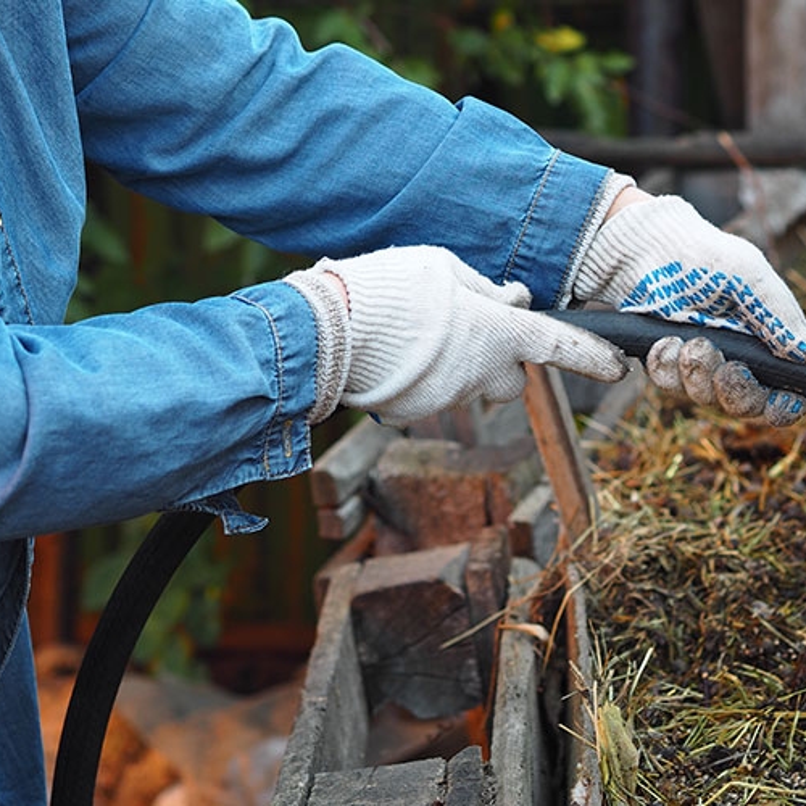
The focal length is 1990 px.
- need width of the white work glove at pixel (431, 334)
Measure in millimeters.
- Close to 102 mm.
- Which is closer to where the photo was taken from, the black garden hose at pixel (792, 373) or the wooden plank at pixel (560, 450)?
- Looks like the black garden hose.
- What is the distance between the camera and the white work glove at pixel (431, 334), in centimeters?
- Roughly 119.5 cm.
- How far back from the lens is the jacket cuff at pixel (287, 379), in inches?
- The jacket cuff at pixel (287, 379) sits about 45.2 in away.
